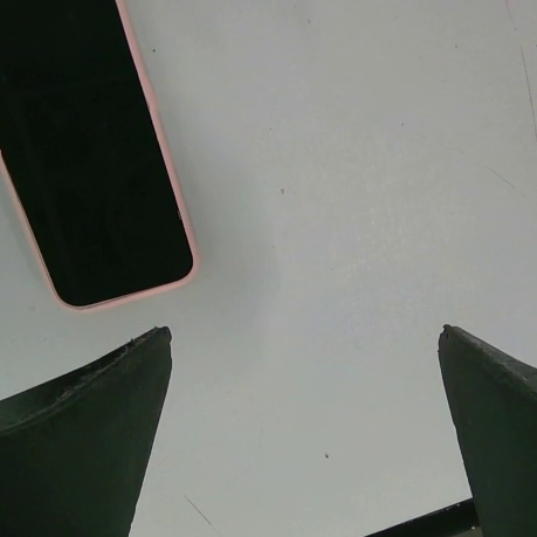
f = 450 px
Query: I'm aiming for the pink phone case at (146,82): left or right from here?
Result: left
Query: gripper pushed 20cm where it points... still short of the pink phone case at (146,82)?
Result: No
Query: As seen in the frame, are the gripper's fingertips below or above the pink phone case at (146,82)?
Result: Below
